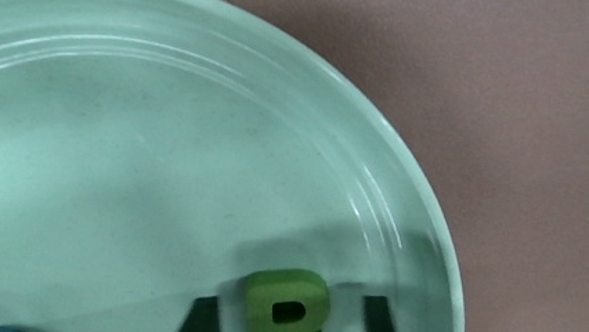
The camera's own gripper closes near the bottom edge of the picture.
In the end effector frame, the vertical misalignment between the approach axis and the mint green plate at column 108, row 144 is 57 millimetres up.
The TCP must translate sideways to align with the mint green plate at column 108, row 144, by 50 millimetres to the left.
